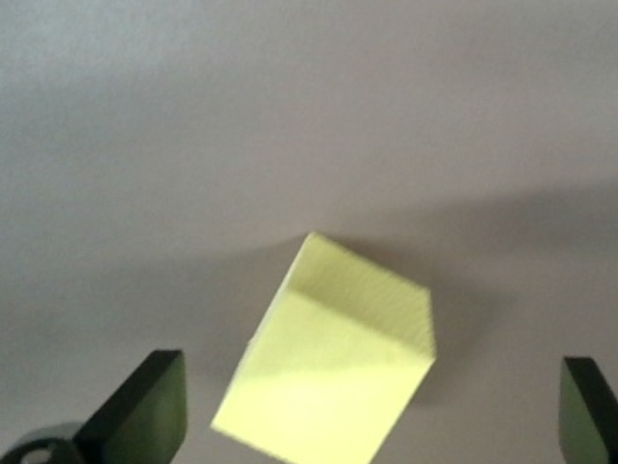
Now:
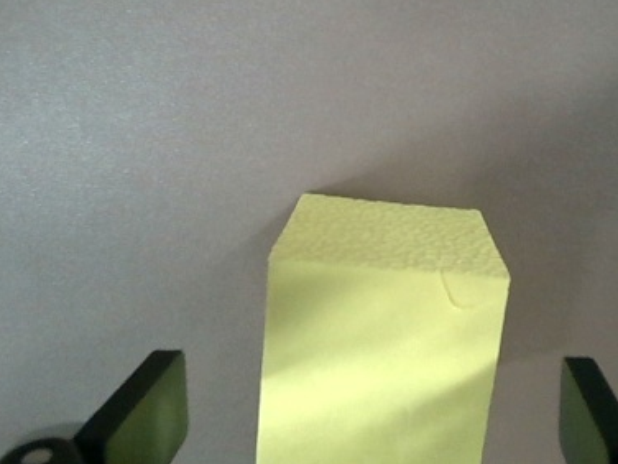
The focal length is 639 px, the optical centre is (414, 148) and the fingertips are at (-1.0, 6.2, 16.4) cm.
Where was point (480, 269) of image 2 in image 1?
[417, 346]
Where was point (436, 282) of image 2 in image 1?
[385, 344]
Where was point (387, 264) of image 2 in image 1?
[357, 320]
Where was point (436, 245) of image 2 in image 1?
[392, 316]
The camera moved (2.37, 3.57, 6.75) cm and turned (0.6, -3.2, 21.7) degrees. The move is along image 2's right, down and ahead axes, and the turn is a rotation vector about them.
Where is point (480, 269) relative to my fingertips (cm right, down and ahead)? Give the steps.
Same point in image 1: (417, 346)
Lens distortion: small
Corrected for the turn = (417, 346) rotated by (-0.6, 3.2, -21.7) degrees = (527, 332)
Disparity in y = 332 − 269 = 63 px
Pixels from centre = 332 − 148 = 184 px
Depth = (focal length × move down − pixels from centre × move ahead) ÷ disparity = (639 × 3.57 − 184 × 6.75) ÷ 63 = (2281.23 − 1242) ÷ 63 = 1039.23 ÷ 63 = 16.5 cm
Right of the camera = (x − centre x) × depth ÷ focal length = (480 − 414) × 16.5 ÷ 639 = 1.7 cm
Down from the camera = (y − centre y) × depth ÷ focal length = (269 − 148) × 16.5 ÷ 639 = 3.1 cm
From the fingertips = (right, down, depth) − fingertips = (1.7, 3.1, 16.5) − (-1.0, 6.2, 16.4) = (2.7, -3.1, 0.1) cm
Between the fingers? no
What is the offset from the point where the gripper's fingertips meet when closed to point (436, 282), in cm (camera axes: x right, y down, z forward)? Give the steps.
Same point in image 1: (385, 344)
Lens distortion: small
Corrected for the turn = (385, 344) rotated by (-0.6, 3.2, -21.7) degrees = (496, 342)
Disparity in x = 496 − 436 = 60 px
Pixels from centre = 496 − 414 = 82 px
Depth = (focal length × move right − pixels from centre × move ahead) ÷ disparity = (639 × 2.37 − 82 × 6.75) ÷ 60 = (1514.43 − 553.5) ÷ 60 = 960.93 ÷ 60 = 16.0 cm
Right of the camera = (x − centre x) × depth ÷ focal length = (436 − 414) × 16.0 ÷ 639 = 0.6 cm
Down from the camera = (y − centre y) × depth ÷ focal length = (282 − 148) × 16.0 ÷ 639 = 3.4 cm
From the fingertips = (right, down, depth) − fingertips = (0.6, 3.4, 16.0) − (-1.0, 6.2, 16.4) = (1.6, -2.8, -0.4) cm
Between the fingers? no
